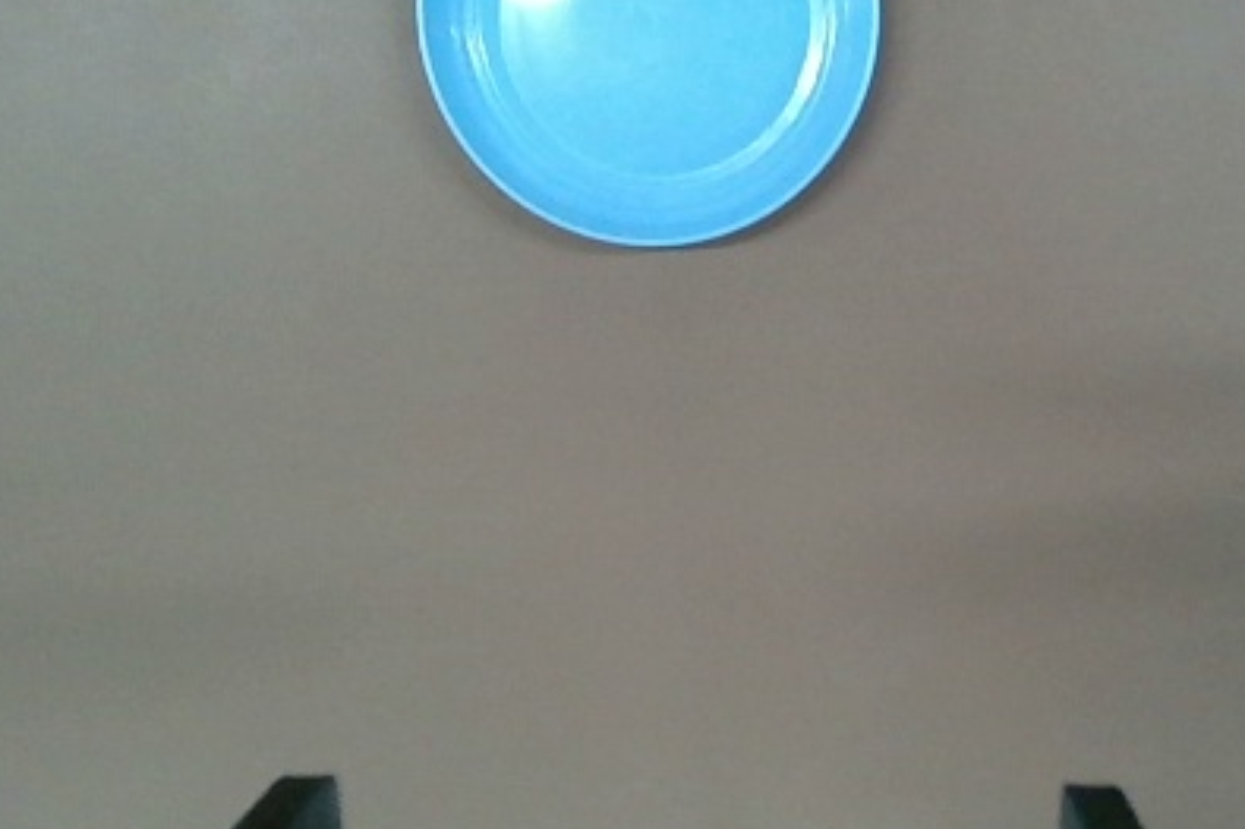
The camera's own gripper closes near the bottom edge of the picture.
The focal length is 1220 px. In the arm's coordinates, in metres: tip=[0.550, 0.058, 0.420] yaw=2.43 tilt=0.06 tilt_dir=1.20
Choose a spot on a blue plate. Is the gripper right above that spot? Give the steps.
Blue plate: pixel (647, 4)
Where the gripper would land: (744, 346)
Gap right in the picture: about -0.040 m
Gap up in the picture: about 0.156 m
Picture right, in the arm's axes = (cos(yaw), sin(yaw)) = (cos(2.43), sin(2.43)) = (-0.757, 0.653)
Picture up, in the arm's axes = (-sin(yaw), cos(yaw)) = (-0.653, -0.757)
Move = gap right * picture right + gap up * picture up = -0.040 * (-0.757, 0.653) + 0.156 * (-0.653, -0.757) = (-0.072, -0.144) m
Goal = tip + move = (0.550, 0.058) + (-0.072, -0.144) = (0.478, -0.086) m
Length of the move = sqrt((-0.072)^2 + (-0.144)^2) = 0.161 m
Lined up (within 0.02 m)? 0.161 >= 0.02, so no
